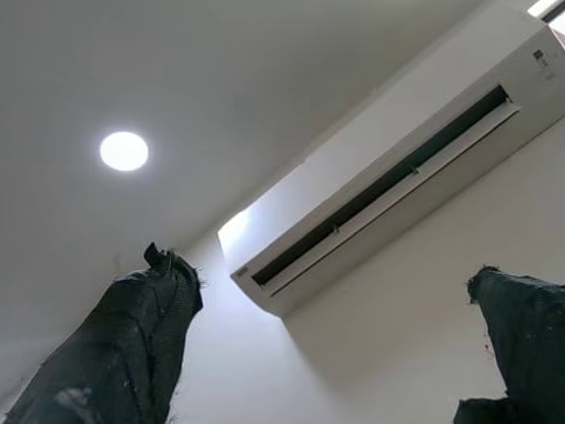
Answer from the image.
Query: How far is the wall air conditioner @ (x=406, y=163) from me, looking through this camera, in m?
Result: 0.645 m
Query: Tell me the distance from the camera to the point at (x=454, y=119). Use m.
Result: 0.602 m
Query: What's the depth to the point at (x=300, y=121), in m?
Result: 1.026 m
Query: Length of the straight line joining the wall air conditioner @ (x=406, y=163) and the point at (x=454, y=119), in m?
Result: 0.089 m
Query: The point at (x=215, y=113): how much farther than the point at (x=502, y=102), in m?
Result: 0.342 m
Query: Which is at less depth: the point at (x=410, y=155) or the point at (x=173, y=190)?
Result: the point at (x=410, y=155)
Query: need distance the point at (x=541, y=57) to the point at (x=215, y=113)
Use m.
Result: 0.600 m
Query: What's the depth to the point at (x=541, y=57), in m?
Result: 0.566 m
